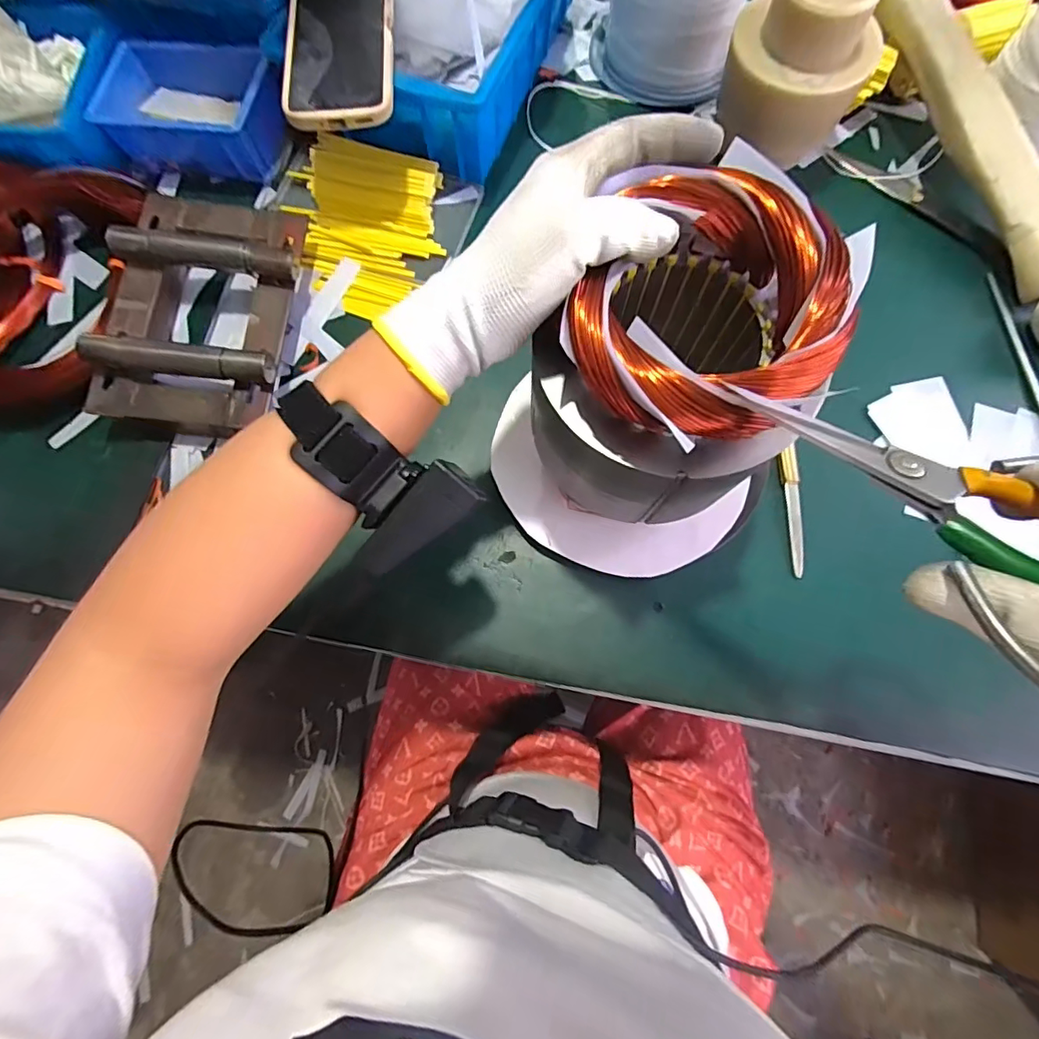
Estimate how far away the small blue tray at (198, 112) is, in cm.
46.6
